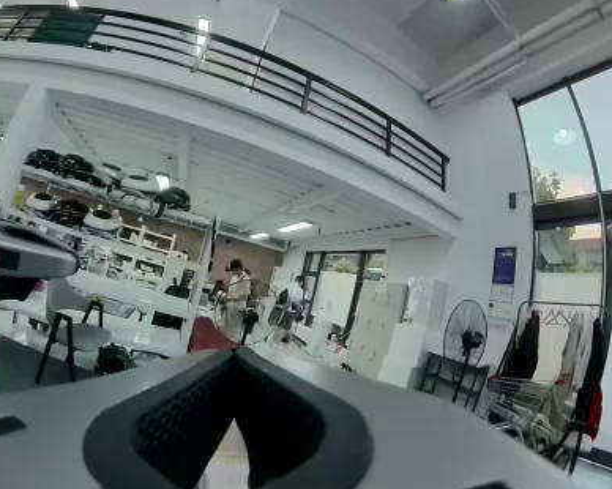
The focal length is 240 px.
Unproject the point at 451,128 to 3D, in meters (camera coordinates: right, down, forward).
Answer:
(2.604, -1.913, 3.789)

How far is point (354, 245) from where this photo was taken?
17.756 ft

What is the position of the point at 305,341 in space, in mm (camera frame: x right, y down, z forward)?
(46, 2270, 5505)

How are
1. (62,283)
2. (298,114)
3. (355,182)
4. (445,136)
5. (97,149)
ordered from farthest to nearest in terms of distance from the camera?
(445,136), (97,149), (355,182), (298,114), (62,283)

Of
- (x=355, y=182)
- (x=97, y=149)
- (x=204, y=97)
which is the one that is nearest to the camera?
(x=204, y=97)

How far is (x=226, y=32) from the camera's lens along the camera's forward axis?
2.559 meters

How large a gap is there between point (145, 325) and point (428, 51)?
6132 mm

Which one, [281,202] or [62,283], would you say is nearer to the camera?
[62,283]

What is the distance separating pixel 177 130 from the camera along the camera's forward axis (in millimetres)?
1891

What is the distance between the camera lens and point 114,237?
164.2 centimetres

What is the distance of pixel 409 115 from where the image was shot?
3670mm

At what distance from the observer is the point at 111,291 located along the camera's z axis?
1.763 meters

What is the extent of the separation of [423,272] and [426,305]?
68.9 centimetres

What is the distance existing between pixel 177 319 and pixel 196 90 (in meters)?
2.478

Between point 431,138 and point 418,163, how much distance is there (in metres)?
0.850

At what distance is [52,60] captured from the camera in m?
1.028

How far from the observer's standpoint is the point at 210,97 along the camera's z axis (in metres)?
1.783

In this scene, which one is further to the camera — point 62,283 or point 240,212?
point 240,212

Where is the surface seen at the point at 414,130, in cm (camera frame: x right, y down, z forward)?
(181.6, -179.1, 367.0)

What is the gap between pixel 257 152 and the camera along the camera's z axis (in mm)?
2172

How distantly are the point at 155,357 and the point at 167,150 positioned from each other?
2.736 metres

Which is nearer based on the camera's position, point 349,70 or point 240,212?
point 349,70

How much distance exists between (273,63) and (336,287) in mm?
4628
